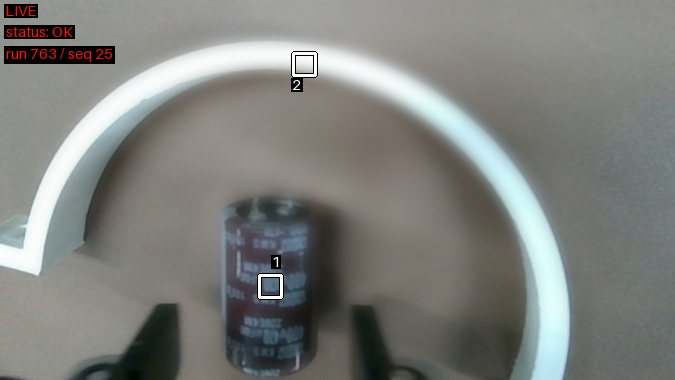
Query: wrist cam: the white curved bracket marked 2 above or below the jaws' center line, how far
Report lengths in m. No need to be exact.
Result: The white curved bracket marked 2 is 0.09 m up.
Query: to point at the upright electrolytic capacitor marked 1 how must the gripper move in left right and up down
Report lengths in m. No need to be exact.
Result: Translate 0.00 m to the right and 0.03 m up.
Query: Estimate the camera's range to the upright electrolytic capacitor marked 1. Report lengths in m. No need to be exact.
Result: Around 0.14 m.
